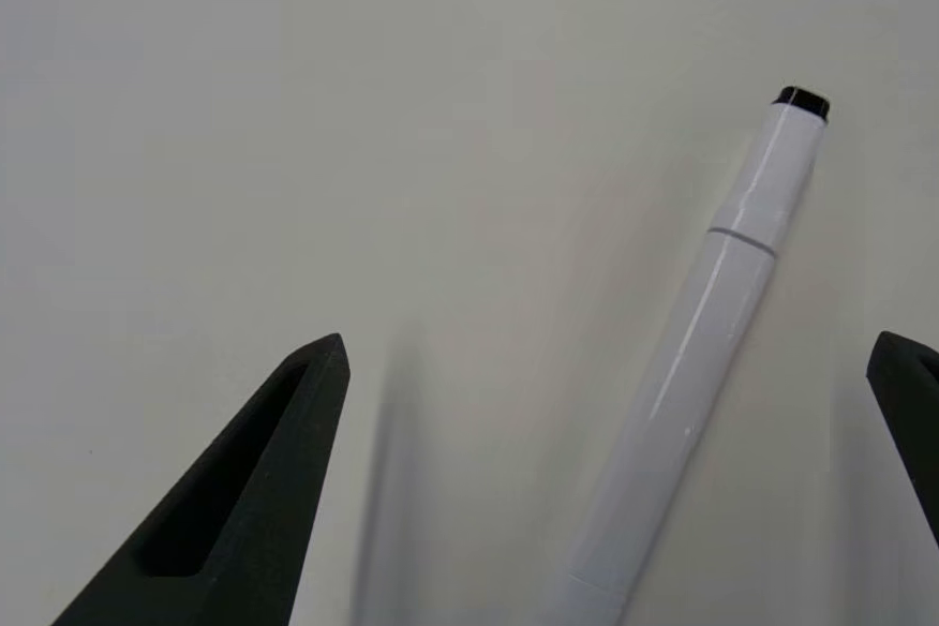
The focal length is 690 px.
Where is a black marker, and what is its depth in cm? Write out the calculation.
Position in the image: (685, 400)
Opposite edges: (632, 403), (701, 433)
Apparent span = √((701 - 632)² + (433 - 403)²) = 75 px
Real span ≈ 1.6 cm
Distance = focal length × real span / apparent span = 690 × 1.6 / 75 = 14.7 cm
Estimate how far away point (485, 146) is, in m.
0.164
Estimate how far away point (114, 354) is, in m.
0.164
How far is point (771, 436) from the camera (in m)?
0.157
